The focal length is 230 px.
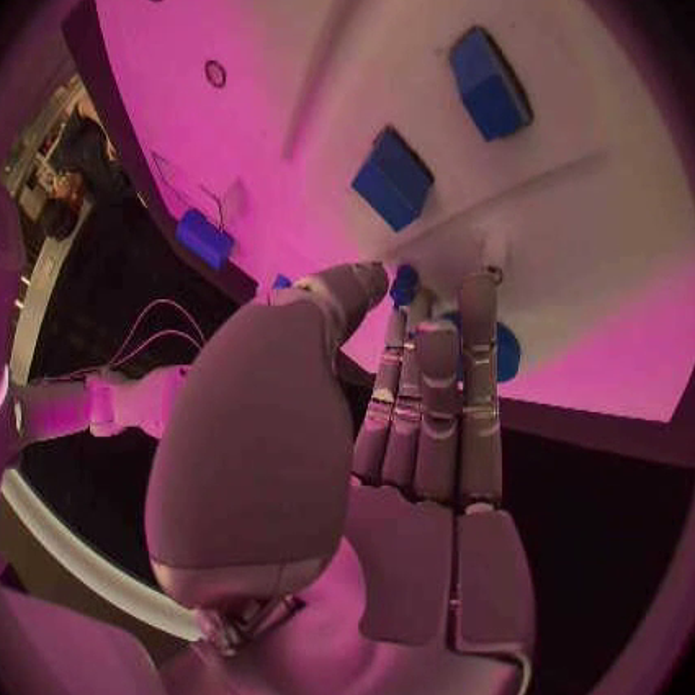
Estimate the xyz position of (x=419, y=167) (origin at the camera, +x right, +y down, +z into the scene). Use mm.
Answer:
(25, -48, 64)

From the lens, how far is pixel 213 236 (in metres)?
0.19

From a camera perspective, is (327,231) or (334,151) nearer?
(334,151)

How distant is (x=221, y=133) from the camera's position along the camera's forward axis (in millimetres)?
84

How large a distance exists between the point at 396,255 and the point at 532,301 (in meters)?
0.07

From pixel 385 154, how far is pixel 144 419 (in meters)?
0.44

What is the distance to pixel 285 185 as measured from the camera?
4.36 inches

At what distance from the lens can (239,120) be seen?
75 mm

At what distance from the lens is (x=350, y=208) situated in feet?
0.33

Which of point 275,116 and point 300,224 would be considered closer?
point 275,116

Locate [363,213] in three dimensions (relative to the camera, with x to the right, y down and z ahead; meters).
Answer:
(0.008, -0.051, 0.099)

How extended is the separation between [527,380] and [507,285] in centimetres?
8.3

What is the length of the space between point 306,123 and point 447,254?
0.250ft

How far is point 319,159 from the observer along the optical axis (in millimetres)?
86

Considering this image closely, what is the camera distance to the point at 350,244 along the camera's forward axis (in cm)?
12.4

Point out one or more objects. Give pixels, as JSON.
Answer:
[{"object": "round blue disc", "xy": [499, 350]}]

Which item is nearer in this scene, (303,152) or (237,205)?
(303,152)

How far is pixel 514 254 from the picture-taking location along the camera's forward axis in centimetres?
7.3
